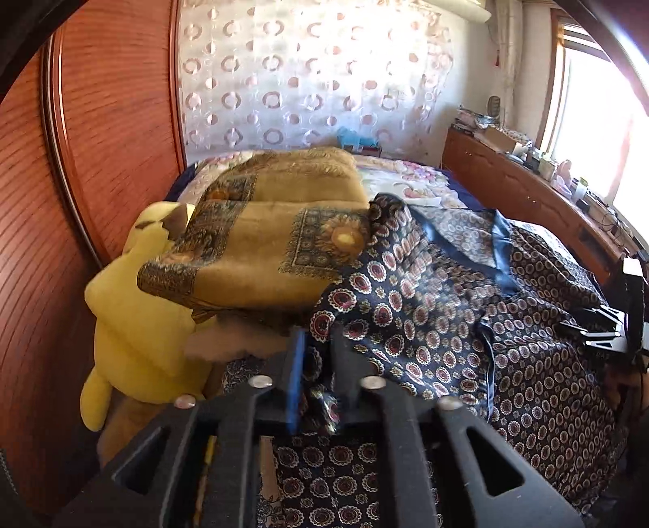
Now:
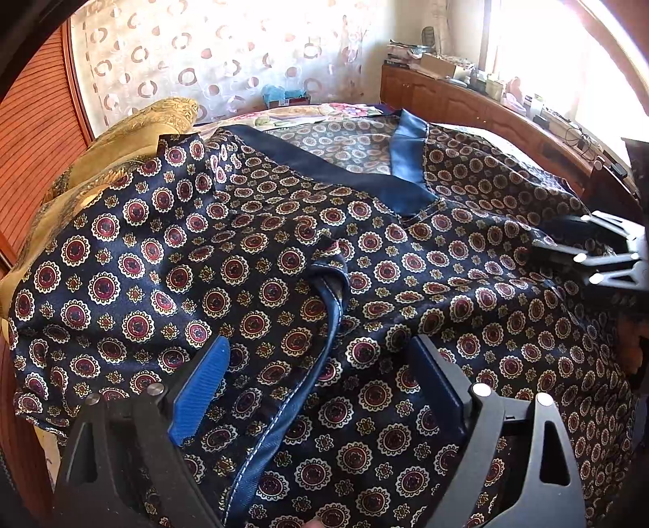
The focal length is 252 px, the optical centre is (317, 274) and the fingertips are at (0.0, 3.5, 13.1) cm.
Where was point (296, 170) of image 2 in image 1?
[445, 252]
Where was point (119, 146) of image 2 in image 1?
[318, 185]
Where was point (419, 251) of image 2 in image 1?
[511, 319]
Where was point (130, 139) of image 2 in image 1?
[329, 183]
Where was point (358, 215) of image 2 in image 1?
[489, 293]
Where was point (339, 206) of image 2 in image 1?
[481, 286]
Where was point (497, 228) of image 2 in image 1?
[547, 311]
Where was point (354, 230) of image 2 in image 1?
[486, 302]
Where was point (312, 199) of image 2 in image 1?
[466, 278]
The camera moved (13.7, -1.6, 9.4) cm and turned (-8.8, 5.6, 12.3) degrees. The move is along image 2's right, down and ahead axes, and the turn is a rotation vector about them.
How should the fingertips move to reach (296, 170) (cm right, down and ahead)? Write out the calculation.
Same point in image 1: (445, 252)
Lens distortion: too large to triangulate
Depth ≈ 19.0 cm
Right of the camera ≈ -1.7 cm
Down from the camera ≈ -8.3 cm
Offset = (right, down, depth) - fingertips = (-1.7, -8.3, 19.0) - (0.0, 3.5, 13.1) = (-1.7, -11.8, 5.9) cm
Between the fingers? no
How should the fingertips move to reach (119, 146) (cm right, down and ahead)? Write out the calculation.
Same point in image 1: (318, 185)
Lens distortion: too large to triangulate
Depth ≈ 15.3 cm
Right of the camera ≈ -18.2 cm
Down from the camera ≈ -11.7 cm
Offset = (right, down, depth) - fingertips = (-18.2, -11.7, 15.3) - (0.0, 3.5, 13.1) = (-18.2, -15.2, 2.2) cm
Between the fingers? no
